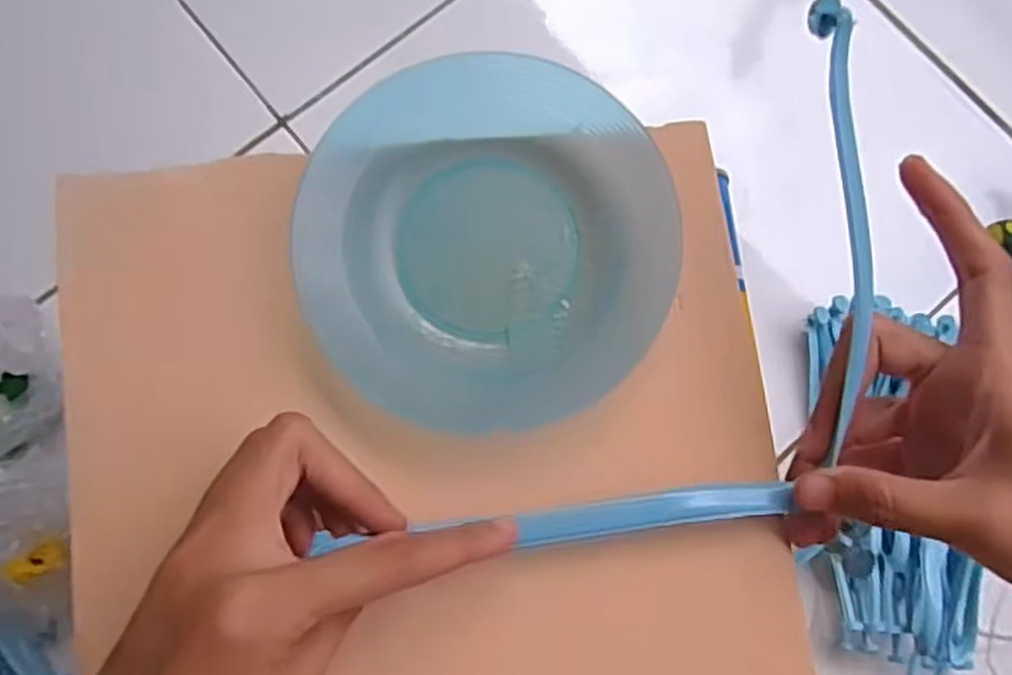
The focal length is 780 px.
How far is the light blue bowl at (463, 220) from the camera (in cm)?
27.6
